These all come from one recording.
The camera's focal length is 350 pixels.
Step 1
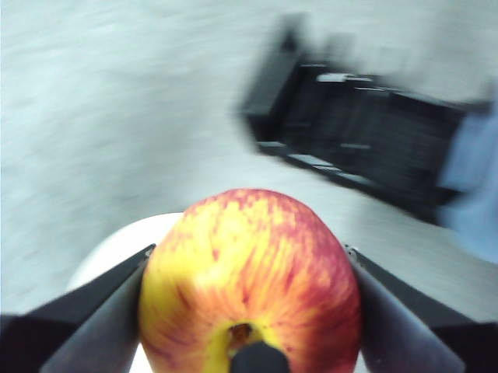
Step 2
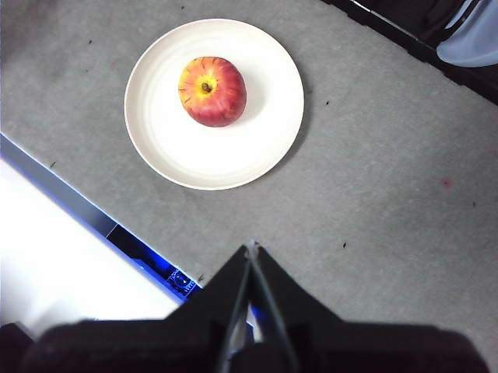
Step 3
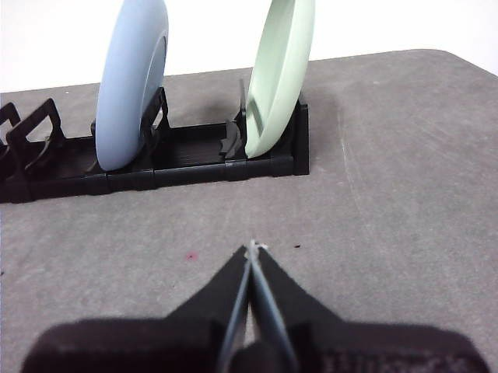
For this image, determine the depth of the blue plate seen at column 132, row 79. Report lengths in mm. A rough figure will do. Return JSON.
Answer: {"answer_mm": 301}
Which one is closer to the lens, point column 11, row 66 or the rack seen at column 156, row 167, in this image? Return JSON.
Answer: {"answer": "rack seen at column 156, row 167"}
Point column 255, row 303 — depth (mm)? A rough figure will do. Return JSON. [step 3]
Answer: {"answer_mm": 109}
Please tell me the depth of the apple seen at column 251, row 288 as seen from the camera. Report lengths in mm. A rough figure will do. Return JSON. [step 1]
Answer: {"answer_mm": 90}
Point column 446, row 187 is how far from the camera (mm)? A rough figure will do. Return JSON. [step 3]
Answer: {"answer_mm": 340}
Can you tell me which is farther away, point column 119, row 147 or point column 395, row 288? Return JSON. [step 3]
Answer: {"answer": "point column 119, row 147"}
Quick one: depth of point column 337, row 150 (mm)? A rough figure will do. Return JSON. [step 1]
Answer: {"answer_mm": 335}
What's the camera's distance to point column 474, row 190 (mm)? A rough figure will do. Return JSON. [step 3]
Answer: {"answer_mm": 333}
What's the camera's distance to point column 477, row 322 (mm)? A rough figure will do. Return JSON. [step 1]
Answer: {"answer_mm": 82}
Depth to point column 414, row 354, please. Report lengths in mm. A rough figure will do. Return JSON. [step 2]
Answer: {"answer_mm": 53}
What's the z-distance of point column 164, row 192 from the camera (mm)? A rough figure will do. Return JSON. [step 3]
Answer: {"answer_mm": 375}
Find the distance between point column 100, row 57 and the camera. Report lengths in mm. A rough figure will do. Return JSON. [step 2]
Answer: {"answer_mm": 429}
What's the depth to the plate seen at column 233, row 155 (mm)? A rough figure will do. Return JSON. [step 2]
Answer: {"answer_mm": 397}
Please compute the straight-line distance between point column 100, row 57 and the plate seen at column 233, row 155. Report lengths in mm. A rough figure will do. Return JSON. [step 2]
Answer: {"answer_mm": 207}
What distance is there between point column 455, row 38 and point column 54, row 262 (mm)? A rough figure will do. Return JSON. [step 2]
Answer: {"answer_mm": 492}
